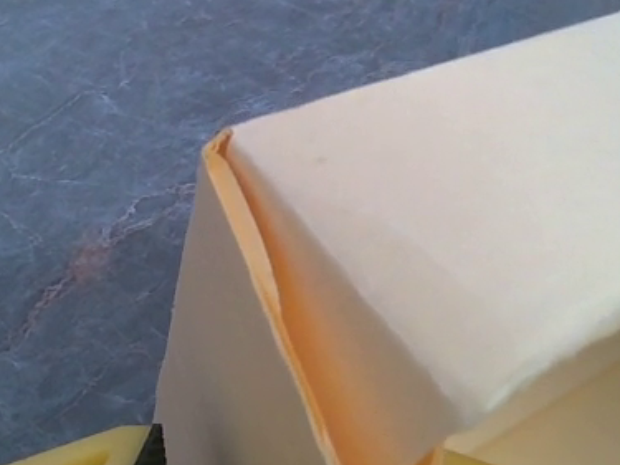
<question>How far off is pixel column 440, row 110 from whoever took this picture, in millimeters? Format: JSON</question>
<answer>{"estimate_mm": 82}</answer>
<question>How far off is the paper box at column 513, row 232 from whoever took this picture, in millimeters? Format: JSON</question>
<answer>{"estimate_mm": 70}</answer>
<question>How far off is pixel column 505, row 316 from whoever took this picture, in millimeters? Format: JSON</question>
<answer>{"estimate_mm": 63}</answer>
<question>How far off is pixel column 548, row 249 from whoever took this picture, in millimeters? Format: JSON</question>
<answer>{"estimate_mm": 69}</answer>
<question>How far off is pixel column 392, row 464 from whoever took this picture, in millimeters? Format: JSON</question>
<answer>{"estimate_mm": 62}</answer>
<question>How far off is pixel column 442, row 364 from whoever took this picture, in millimeters? Format: JSON</question>
<answer>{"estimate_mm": 58}</answer>
